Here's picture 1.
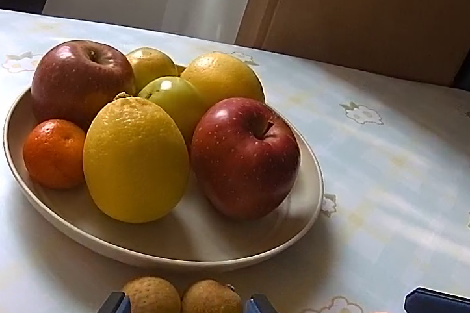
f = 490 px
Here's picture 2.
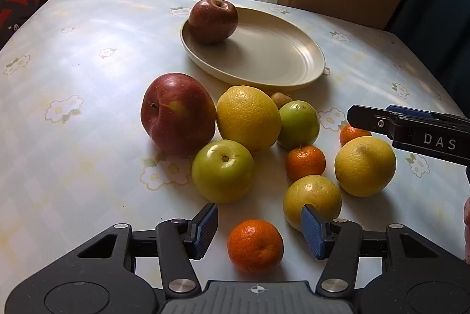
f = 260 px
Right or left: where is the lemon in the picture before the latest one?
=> left
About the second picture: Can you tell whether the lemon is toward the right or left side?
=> right
